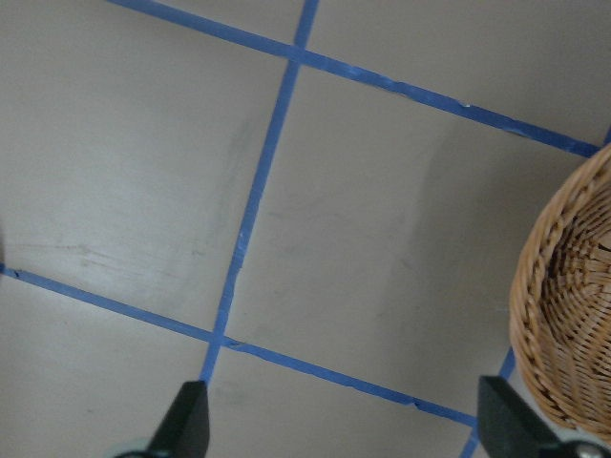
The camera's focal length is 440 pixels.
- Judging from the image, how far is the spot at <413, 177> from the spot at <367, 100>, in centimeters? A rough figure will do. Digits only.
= 7
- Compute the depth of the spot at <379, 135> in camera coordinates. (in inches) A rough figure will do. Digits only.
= 13
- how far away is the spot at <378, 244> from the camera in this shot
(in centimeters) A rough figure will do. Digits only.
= 35
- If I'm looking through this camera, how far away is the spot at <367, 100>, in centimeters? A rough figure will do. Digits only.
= 33
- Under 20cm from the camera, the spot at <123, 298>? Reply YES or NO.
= NO
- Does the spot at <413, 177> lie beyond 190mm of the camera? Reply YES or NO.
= YES
